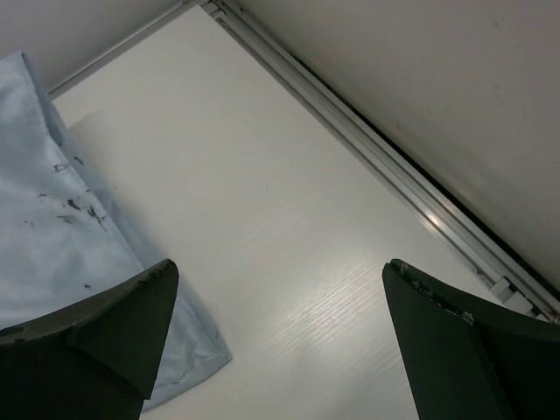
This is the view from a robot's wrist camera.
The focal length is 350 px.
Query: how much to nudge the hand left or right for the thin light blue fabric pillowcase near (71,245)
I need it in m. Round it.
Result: Close to 0.20 m left.
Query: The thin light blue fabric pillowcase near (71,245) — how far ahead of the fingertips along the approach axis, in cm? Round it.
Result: Roughly 12 cm ahead of the tips.
